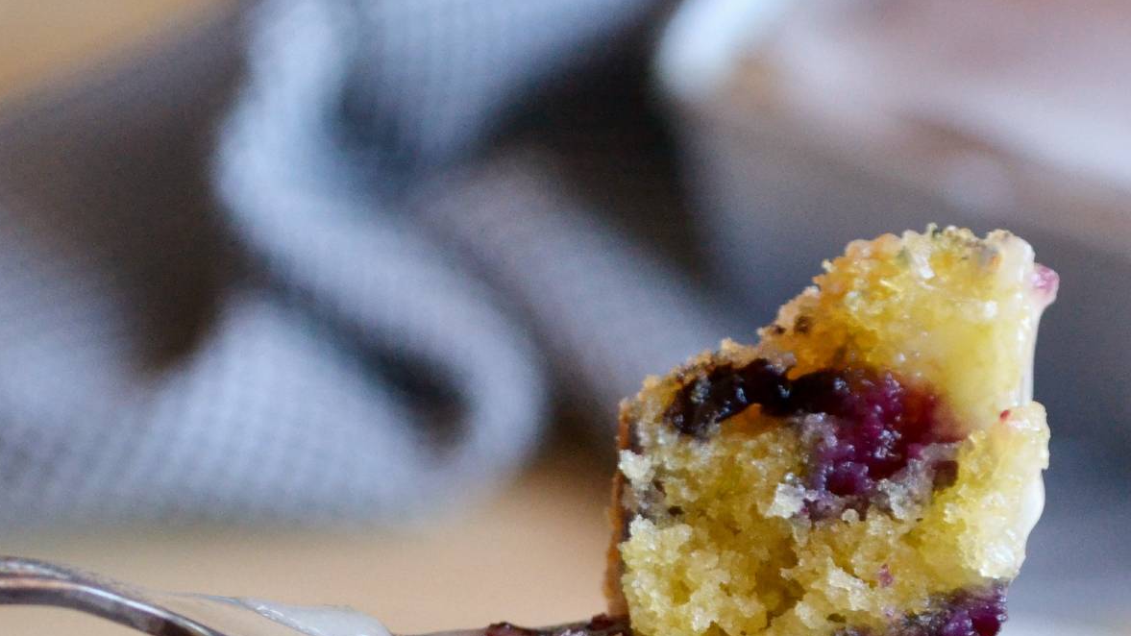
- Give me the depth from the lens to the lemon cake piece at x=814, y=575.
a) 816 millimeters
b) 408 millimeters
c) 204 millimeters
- c) 204 millimeters
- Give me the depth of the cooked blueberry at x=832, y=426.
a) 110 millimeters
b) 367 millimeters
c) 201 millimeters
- c) 201 millimeters
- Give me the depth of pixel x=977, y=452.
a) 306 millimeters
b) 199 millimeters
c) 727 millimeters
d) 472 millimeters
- b) 199 millimeters
